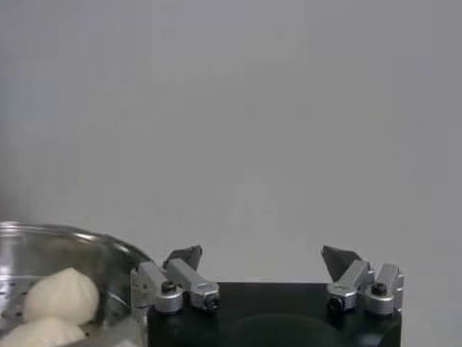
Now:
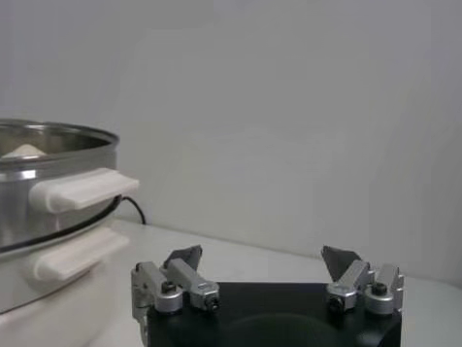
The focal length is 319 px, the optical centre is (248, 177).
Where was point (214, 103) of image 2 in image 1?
[294, 229]
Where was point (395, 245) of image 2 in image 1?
out of view
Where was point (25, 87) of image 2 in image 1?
[121, 173]
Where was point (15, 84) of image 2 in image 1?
[114, 168]
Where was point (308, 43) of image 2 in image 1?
[420, 183]
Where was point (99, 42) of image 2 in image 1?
[191, 143]
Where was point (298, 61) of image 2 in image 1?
[405, 203]
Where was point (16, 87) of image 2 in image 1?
[114, 171]
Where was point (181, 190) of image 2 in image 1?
hidden
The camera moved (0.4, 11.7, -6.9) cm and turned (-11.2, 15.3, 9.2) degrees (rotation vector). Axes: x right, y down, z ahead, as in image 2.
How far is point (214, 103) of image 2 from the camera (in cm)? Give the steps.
Same point in image 1: (294, 229)
Lens distortion: small
With the camera's turn undone = (294, 229) rotated by (11.2, -15.3, -9.2) degrees = (211, 165)
Parallax in y = 165 - 103 = 62 px
Pixels from centre = 165 - 177 = -12 px
Depth = (focal length × move down - pixels from centre × move ahead) / parallax = (319 × 11.7 - (-12) × (-6.9)) / 62 = (3732.3 - 82.8) / 62 = 3649.5 / 62 = 58.9 cm
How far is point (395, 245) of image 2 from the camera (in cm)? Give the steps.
Same point in image 1: out of view, so can't triangulate
Depth ≈ 56.7 cm
